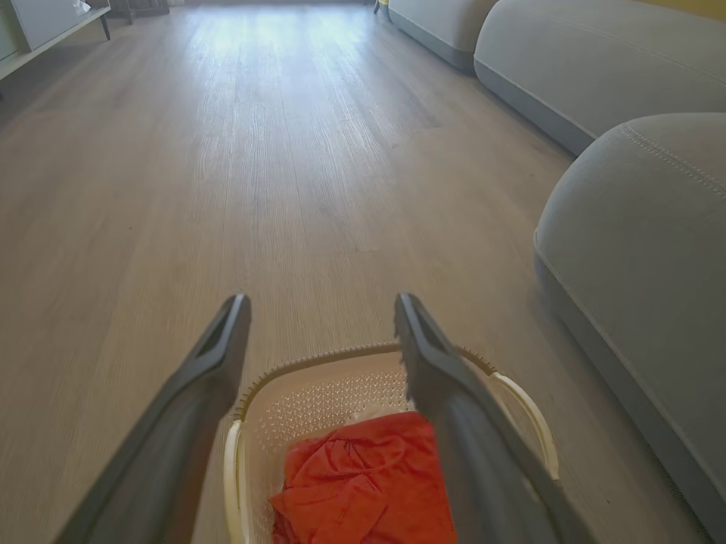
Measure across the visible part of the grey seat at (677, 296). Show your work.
Physical span ≈ 45.5 cm
Edges: (677, 114), (677, 483)
Span in pixels = 483 − 114 = 369 px
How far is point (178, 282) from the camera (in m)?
0.705
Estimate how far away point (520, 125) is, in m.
1.257
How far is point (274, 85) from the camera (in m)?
1.473
